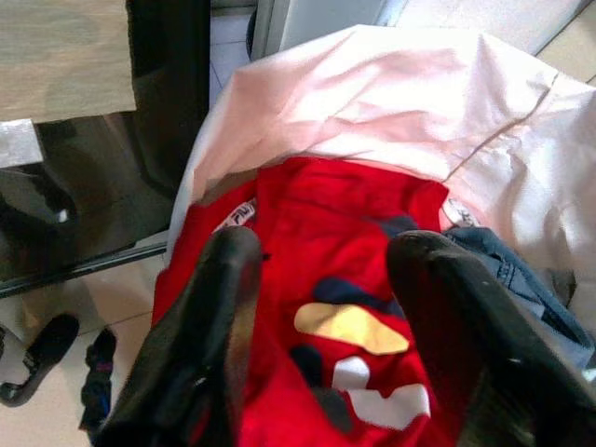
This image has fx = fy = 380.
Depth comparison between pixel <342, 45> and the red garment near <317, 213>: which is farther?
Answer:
the red garment near <317, 213>
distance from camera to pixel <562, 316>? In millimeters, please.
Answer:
roughly 305mm
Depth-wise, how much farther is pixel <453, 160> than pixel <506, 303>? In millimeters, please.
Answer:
roughly 315mm
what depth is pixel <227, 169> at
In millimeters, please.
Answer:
roughly 266mm
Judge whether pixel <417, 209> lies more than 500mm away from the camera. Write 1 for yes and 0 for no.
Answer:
0
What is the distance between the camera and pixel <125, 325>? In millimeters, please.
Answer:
roughly 797mm
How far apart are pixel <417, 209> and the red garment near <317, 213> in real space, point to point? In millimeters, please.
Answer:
roughly 107mm
